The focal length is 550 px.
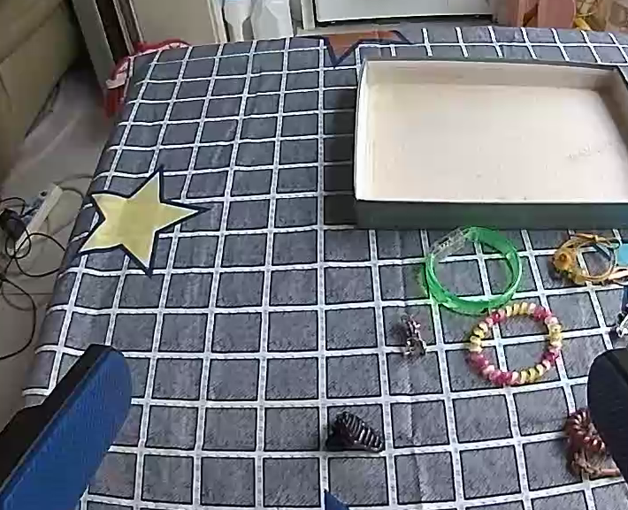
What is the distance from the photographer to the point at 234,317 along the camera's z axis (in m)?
0.421

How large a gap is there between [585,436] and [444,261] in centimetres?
18.0

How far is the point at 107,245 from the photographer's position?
0.478 metres

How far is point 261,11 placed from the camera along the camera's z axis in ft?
4.732

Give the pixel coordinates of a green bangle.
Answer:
(473, 270)

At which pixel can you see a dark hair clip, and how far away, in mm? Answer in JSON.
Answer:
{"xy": [354, 435], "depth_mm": 334}

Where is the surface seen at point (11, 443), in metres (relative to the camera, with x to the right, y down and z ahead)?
(-0.052, 0.034, 0.080)

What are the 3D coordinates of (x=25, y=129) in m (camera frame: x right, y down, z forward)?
(-0.731, -0.293, 1.208)

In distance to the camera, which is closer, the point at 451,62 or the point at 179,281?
the point at 179,281

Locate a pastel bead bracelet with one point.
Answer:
(515, 344)

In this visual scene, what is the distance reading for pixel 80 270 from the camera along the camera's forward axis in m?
0.459

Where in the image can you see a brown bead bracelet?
(589, 443)

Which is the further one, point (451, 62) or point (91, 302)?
point (451, 62)

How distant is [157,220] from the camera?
19.30 inches

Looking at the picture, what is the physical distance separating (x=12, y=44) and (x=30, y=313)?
612mm

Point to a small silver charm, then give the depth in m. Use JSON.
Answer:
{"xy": [411, 331], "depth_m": 0.392}

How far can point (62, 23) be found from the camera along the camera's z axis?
1.279m

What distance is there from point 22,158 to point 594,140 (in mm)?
1489

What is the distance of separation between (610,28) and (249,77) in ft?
3.486

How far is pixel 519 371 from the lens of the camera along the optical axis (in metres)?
0.361

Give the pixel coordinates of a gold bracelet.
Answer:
(593, 257)

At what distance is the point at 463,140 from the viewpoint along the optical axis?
1.671 ft
